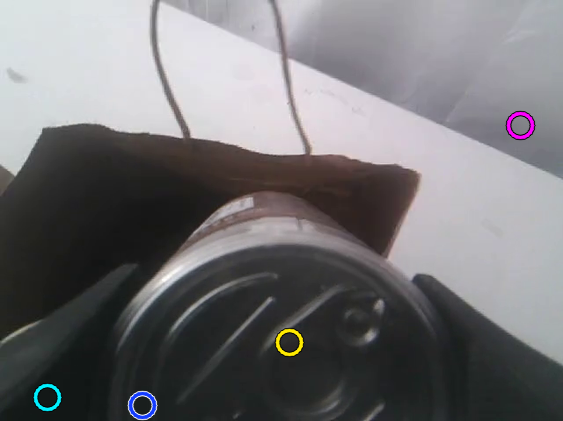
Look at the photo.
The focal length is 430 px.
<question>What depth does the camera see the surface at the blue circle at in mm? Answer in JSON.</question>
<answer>{"value_mm": 84}</answer>
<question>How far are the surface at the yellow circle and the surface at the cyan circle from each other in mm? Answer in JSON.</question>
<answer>{"value_mm": 43}</answer>
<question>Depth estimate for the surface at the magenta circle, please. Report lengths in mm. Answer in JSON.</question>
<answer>{"value_mm": 626}</answer>
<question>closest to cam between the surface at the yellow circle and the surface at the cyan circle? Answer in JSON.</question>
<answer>{"value": "surface at the cyan circle"}</answer>
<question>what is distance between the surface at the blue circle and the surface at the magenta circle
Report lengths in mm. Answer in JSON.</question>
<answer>{"value_mm": 670}</answer>
